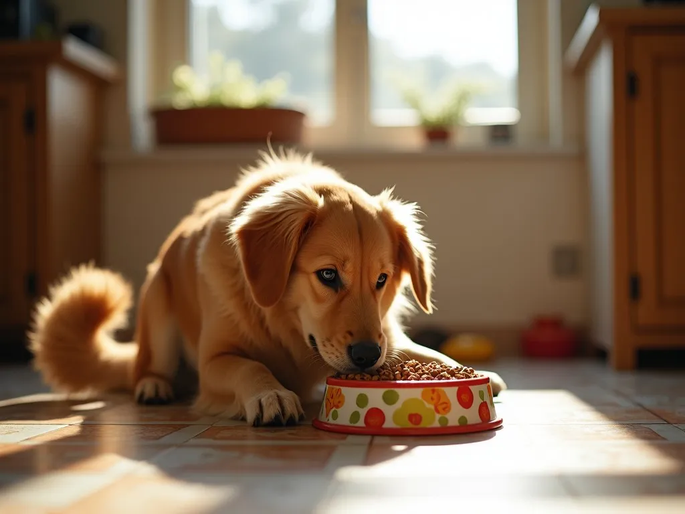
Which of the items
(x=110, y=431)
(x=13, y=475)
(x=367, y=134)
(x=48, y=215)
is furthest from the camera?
(x=367, y=134)

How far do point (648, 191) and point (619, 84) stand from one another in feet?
1.36

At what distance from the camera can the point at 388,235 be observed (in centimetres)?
201

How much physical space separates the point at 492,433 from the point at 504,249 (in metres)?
2.26

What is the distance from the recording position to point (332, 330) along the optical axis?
181 cm

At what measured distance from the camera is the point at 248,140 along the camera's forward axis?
13.1 ft

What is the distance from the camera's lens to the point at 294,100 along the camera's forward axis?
4.37 m

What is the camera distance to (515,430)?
174 cm

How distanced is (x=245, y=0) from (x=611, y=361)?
2699mm

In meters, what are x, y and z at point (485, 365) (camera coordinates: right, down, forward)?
(0.60, 0.45, 3.38)

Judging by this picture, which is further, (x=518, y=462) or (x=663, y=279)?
(x=663, y=279)

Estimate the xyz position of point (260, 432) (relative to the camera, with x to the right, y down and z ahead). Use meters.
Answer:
(-0.18, 0.37, 1.72)

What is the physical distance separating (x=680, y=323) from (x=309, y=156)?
5.18 feet

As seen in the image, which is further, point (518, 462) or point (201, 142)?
point (201, 142)

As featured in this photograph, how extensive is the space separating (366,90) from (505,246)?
1.12 meters

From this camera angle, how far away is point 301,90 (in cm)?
435

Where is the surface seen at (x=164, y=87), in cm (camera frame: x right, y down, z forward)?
(-97, -92, 439)

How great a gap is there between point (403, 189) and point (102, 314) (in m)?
1.85

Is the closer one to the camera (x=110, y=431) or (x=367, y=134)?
(x=110, y=431)

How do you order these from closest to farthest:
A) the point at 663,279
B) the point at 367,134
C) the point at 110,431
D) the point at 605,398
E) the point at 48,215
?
the point at 110,431 < the point at 605,398 < the point at 663,279 < the point at 48,215 < the point at 367,134

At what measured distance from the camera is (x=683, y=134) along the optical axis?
3.02 m

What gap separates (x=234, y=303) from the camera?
2.08m

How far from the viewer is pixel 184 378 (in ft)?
8.36
